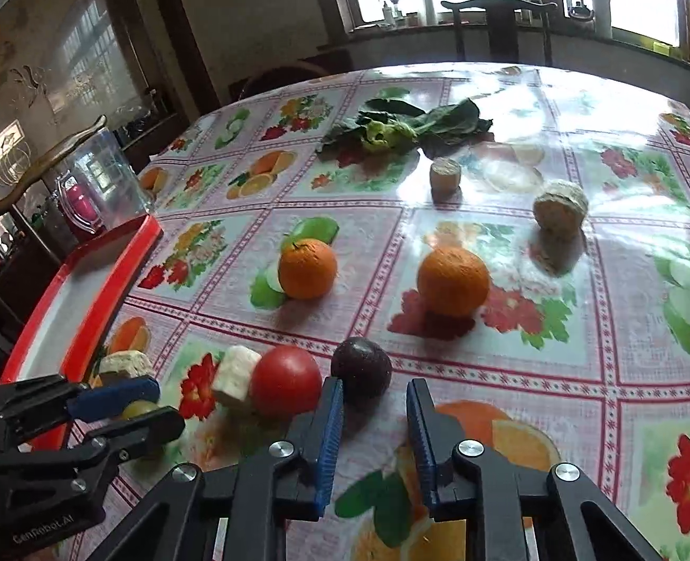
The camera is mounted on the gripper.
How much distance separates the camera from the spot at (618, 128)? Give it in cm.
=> 20.9 centimeters
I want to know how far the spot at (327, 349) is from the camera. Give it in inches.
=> 6.2 inches
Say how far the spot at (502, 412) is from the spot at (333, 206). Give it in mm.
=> 192 millimeters
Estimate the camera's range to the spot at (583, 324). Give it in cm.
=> 12.5 centimeters
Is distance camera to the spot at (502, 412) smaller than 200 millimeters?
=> yes
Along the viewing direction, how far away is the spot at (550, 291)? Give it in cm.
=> 14.4 centimeters
